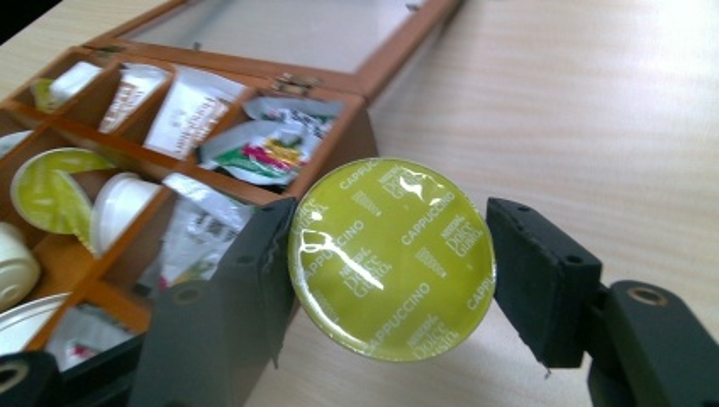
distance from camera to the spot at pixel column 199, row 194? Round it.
16 centimeters

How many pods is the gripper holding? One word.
One

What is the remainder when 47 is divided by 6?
The remainder is 5

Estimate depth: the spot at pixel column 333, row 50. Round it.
29 centimeters

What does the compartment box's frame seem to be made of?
Brown wood

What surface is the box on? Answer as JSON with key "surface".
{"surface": "light wood-grain tabletop"}

